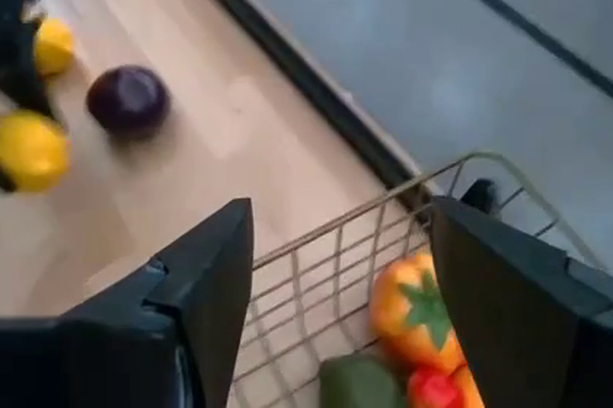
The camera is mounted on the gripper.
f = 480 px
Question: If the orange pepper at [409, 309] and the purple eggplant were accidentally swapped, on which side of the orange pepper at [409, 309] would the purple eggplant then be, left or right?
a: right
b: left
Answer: a: right

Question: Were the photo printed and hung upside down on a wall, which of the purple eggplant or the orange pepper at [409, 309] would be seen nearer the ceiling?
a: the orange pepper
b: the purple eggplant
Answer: a: the orange pepper

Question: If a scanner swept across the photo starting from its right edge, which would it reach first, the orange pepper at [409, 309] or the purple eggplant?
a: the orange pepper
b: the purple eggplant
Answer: a: the orange pepper

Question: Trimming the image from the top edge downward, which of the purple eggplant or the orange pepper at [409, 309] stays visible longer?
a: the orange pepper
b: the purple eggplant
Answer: a: the orange pepper

